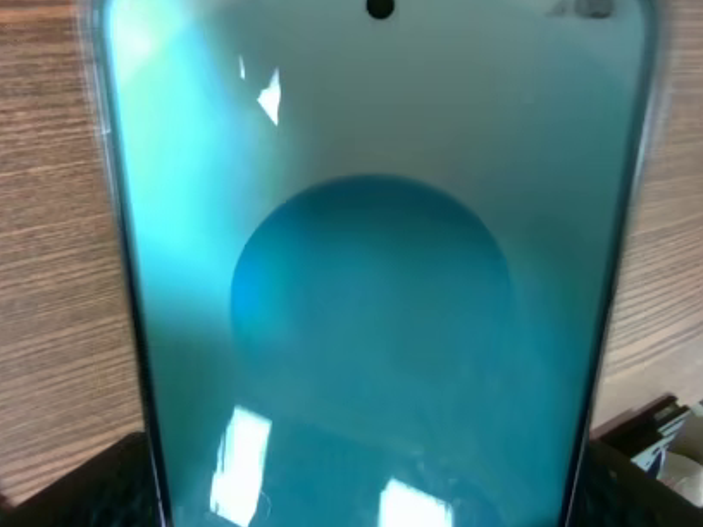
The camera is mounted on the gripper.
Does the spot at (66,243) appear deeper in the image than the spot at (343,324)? Yep
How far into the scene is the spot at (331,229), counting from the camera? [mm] 72 millimetres
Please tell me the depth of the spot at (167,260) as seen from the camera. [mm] 74 millimetres
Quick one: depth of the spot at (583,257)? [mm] 74 millimetres
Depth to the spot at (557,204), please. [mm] 71 millimetres
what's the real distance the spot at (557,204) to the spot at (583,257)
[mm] 9 millimetres
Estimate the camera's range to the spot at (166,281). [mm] 75 millimetres
